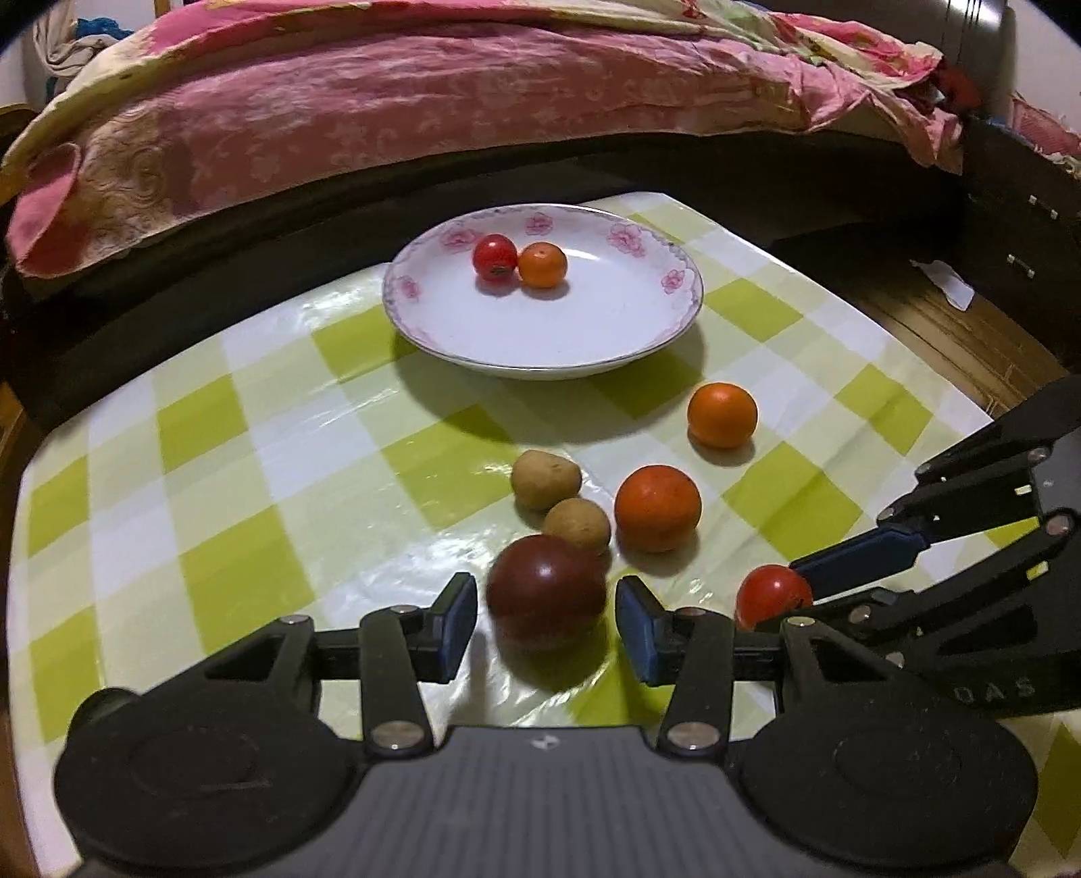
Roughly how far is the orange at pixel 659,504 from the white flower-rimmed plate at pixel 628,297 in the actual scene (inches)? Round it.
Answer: ~7in
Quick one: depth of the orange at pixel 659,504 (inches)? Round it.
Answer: ~7in
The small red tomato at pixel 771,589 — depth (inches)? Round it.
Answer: ~6in
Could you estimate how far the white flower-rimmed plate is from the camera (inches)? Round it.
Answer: ~12in
